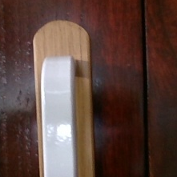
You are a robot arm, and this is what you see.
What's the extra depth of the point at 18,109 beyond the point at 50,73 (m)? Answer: Taking the point at 50,73 as the reference, the point at 18,109 is farther away by 0.030 m.
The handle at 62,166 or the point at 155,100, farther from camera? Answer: From the camera's viewpoint, the farther of the handle at 62,166 and the point at 155,100 is the point at 155,100.
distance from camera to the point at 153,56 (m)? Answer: The z-distance from the camera to the point at 153,56 is 0.160 m.
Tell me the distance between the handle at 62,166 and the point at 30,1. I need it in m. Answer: The straight-line distance between the handle at 62,166 and the point at 30,1 is 0.087 m.
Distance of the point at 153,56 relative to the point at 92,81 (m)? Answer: The direct distance between the point at 92,81 and the point at 153,56 works out to 0.033 m.
